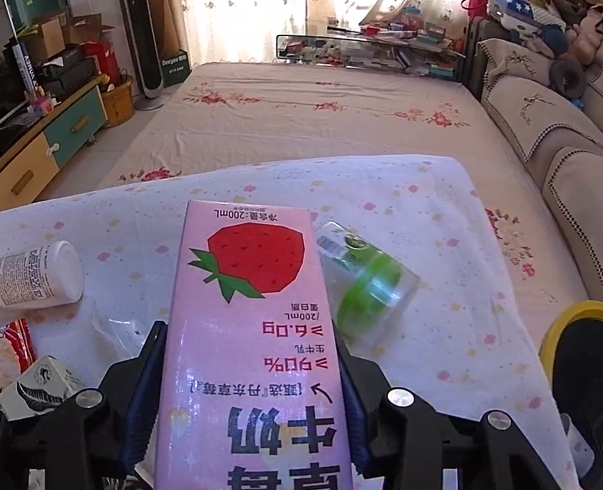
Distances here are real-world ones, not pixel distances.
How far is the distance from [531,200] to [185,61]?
2.344 m

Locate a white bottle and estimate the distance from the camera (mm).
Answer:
[30, 275], 186 mm

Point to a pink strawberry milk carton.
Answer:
(254, 372)

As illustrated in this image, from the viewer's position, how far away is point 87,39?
1512 mm

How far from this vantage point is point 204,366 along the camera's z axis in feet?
0.278

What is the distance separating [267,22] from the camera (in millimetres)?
2201

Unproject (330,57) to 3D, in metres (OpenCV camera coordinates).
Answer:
(0.238, -1.230, 2.091)

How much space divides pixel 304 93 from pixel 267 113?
0.319 m

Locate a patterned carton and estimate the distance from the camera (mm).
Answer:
(36,384), 138 mm

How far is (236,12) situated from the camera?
213.0 centimetres

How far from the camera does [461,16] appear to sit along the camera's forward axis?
6.466ft

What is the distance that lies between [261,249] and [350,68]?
2253 mm

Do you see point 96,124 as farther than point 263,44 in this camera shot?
No

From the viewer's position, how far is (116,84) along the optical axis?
181.8 centimetres

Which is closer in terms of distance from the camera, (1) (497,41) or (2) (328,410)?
(2) (328,410)

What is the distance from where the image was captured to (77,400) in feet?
0.210

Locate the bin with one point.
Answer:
(584, 312)

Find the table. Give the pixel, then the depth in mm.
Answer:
(413,224), 282 mm

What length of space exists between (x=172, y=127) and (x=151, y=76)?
0.859 metres

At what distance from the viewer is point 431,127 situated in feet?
5.012

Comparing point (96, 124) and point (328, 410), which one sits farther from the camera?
point (96, 124)

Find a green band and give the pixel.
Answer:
[368,293]

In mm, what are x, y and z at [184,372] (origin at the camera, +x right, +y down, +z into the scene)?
(-29, 33, 83)
